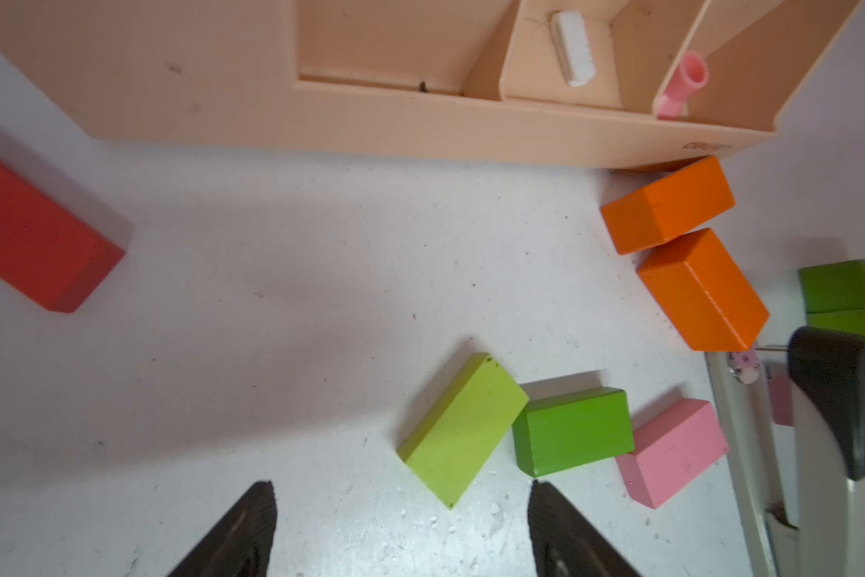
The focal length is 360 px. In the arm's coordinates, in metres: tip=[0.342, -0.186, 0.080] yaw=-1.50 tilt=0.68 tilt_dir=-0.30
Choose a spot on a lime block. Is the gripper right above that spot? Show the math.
Lime block: pixel (462, 427)
Spot straight below the gripper: (357, 447)
Offset right in the image ≈ 0.044 m
Offset up in the image ≈ 0.008 m
Image right, in the arm's axes = (cos(yaw), sin(yaw)) = (cos(-1.50), sin(-1.50)) = (0.071, -0.997)
Image up, in the arm's axes = (-sin(yaw), cos(yaw)) = (0.997, 0.071)
Move = offset right × image right + offset up × image up = 0.044 × (0.071, -0.997) + 0.008 × (0.997, 0.071) = (0.011, -0.043) m
New position = tip + move = (0.342, -0.186) + (0.011, -0.043) = (0.353, -0.229) m
Length of the move = √(0.011² + (-0.043)²) = 0.044 m
Lined up (within 0.02 m)? 0.044 ≥ 0.02, so no
